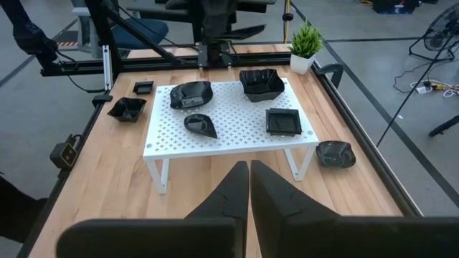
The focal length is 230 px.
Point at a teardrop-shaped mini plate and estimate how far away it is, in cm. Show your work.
Pixel: (198, 122)
Edge pixels: (184, 119), (214, 127)
Size in the image = √((214 − 184)² + (127 − 119)²) = 31 px
Real size ≈ 6.1 cm
Distance from the camera = focal length × real size ÷ size in the image = 230 × 6.1 ÷ 31 = 45.3 cm
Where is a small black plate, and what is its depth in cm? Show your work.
Pixel: (282, 118)
Edge pixels: (266, 122), (300, 122)
Size in the image = 300 − 266 = 34 px
Real size ≈ 6.3 cm
Distance from the camera = focal length × real size ÷ size in the image = 230 × 6.3 ÷ 34 = 42.6 cm
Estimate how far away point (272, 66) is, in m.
0.89
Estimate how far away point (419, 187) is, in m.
1.45
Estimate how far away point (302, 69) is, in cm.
82.0
